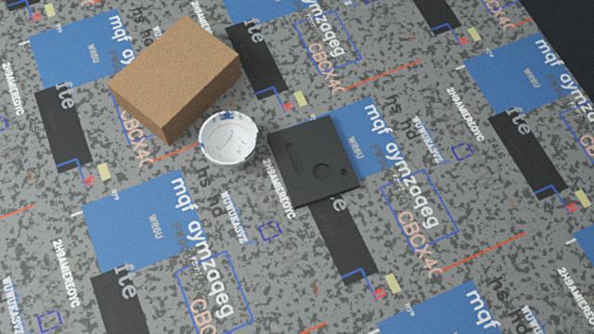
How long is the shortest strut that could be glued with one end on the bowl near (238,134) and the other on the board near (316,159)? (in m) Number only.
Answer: 0.027
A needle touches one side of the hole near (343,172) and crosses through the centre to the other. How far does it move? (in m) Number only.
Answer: 0.012
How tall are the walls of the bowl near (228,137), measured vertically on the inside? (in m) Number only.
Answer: 0.048
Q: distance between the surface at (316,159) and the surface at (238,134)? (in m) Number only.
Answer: 0.135
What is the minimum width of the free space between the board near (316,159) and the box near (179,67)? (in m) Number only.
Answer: 0.110
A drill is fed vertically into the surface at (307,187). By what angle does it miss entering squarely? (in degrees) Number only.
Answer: 0
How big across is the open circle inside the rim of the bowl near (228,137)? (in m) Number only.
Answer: 0.087
